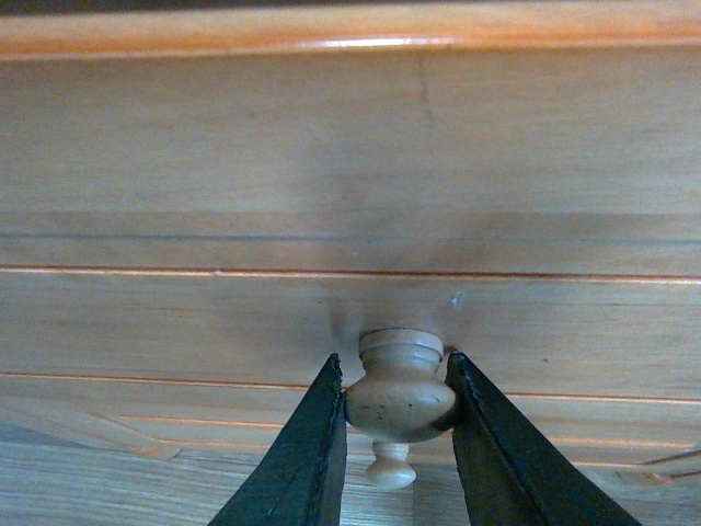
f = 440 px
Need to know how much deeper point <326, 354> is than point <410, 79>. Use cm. 5.8
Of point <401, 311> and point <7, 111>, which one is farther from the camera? point <401, 311>
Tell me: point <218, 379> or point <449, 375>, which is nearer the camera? point <449, 375>
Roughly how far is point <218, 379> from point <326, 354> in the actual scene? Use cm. 4.1
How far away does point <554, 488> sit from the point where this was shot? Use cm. 6.2
